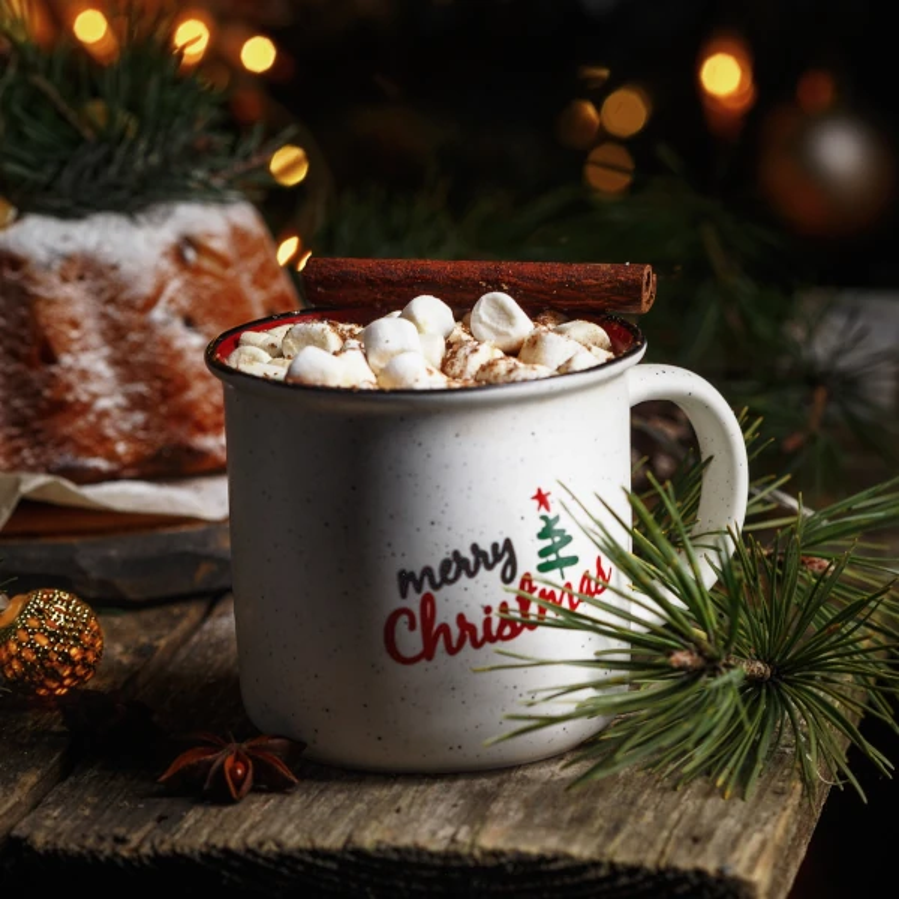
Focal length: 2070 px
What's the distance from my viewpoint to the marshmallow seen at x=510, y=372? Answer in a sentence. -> Its depth is about 16.7 in.
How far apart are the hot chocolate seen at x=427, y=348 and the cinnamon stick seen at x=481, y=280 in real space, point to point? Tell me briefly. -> Around 1.4 in.
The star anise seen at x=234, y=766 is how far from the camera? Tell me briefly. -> About 17.1 in.
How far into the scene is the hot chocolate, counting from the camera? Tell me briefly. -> Roughly 17.3 in.
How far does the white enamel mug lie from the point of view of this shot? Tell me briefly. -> Approximately 16.7 in.
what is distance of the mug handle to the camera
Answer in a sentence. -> The mug handle sits about 18.3 in away.
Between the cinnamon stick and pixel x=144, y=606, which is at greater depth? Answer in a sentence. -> It would be pixel x=144, y=606.
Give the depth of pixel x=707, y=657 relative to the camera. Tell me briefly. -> 16.9 in.
